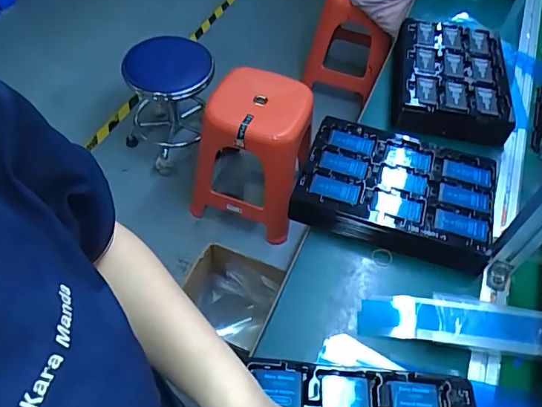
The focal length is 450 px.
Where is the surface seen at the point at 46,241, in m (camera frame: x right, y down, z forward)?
(-0.131, 0.022, 0.262)

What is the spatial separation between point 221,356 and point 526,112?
0.905 meters

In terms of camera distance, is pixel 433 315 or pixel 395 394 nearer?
pixel 395 394

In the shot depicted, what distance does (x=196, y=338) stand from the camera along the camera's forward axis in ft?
1.240

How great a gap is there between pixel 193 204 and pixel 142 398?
4.438 feet

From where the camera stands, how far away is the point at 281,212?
4.938 ft

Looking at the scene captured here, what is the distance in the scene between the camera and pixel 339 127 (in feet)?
2.915

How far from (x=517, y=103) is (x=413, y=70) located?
0.841 ft

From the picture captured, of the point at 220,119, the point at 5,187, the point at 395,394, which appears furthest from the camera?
the point at 220,119

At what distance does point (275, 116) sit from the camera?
4.509 feet

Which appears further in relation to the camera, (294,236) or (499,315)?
(294,236)

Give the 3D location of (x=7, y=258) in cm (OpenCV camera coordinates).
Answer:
(-13.6, 2.8, 23.1)

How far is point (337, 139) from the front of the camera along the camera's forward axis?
0.864 m

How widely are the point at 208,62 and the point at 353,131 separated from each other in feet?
2.882

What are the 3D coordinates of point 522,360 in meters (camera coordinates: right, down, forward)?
(0.367, 0.229, 0.665)

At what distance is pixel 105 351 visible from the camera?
263mm

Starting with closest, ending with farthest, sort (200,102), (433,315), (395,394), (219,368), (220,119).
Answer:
(219,368) → (395,394) → (433,315) → (220,119) → (200,102)

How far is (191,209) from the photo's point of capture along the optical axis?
1.628 m

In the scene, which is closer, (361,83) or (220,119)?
(220,119)

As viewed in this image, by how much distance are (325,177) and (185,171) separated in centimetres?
98.6

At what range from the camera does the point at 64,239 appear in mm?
277

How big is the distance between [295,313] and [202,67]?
3.782 ft

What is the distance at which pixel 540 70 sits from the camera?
1.141 metres
